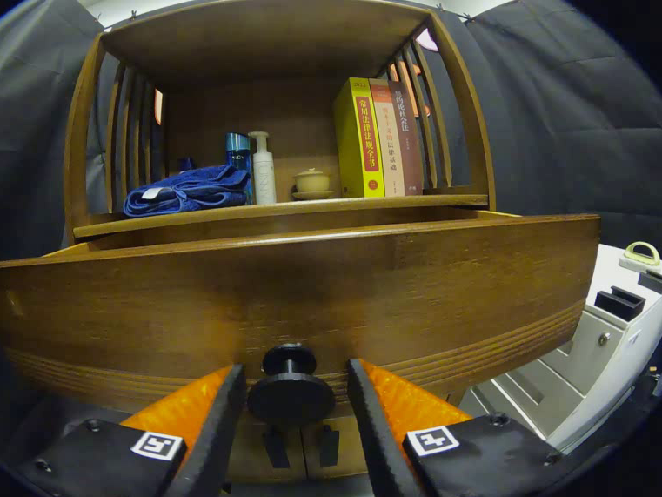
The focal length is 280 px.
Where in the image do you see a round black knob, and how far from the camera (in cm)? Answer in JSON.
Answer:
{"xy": [290, 386], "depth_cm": 10.9}

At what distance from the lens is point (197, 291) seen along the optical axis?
0.125 meters

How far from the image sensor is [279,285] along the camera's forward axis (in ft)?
0.431

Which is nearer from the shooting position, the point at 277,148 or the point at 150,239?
the point at 150,239

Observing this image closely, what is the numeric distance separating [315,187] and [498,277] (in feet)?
1.688

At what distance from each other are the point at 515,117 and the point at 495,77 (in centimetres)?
28.7

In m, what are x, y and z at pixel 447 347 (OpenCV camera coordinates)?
(0.075, 0.070, 0.159)

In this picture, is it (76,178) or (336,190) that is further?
(336,190)

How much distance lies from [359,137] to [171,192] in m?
0.363

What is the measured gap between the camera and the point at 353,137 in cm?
54.4

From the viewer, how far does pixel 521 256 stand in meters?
0.157

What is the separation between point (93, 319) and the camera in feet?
0.382

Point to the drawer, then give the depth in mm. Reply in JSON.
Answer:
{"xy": [288, 287], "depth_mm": 132}

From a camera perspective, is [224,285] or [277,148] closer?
[224,285]

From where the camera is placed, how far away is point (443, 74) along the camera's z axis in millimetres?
957

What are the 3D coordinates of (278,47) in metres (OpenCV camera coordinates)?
(-0.094, -0.512, 0.469)

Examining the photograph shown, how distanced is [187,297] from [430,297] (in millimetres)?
127

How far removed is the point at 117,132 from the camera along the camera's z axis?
1.294 ft

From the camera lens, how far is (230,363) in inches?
5.32
